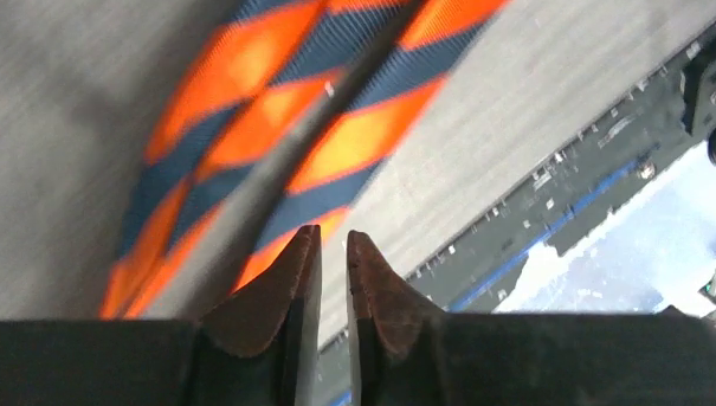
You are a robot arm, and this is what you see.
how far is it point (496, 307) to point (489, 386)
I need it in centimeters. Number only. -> 31.6
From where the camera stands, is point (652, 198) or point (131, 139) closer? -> point (131, 139)
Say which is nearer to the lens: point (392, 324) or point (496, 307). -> point (392, 324)
